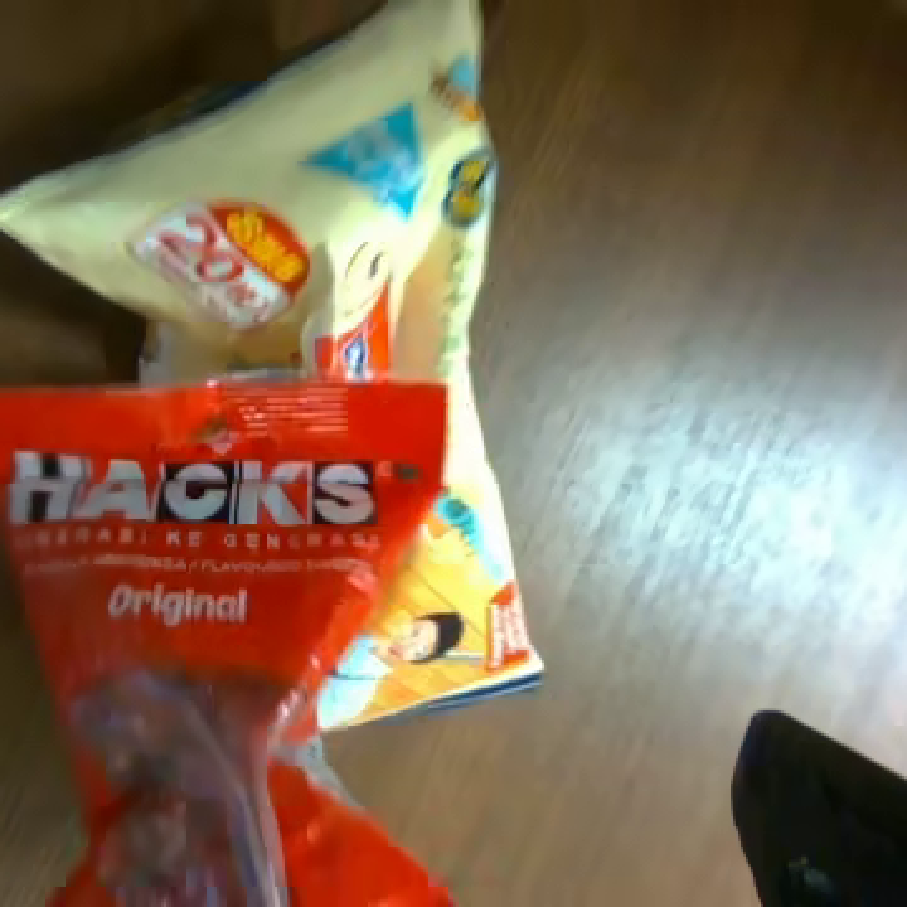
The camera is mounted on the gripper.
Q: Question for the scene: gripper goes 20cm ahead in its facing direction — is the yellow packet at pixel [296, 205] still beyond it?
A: No
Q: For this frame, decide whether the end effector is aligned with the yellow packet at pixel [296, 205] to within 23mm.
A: No
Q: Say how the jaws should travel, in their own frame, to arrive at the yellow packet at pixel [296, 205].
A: Left 1.1cm, up 4.6cm and forward 11.6cm
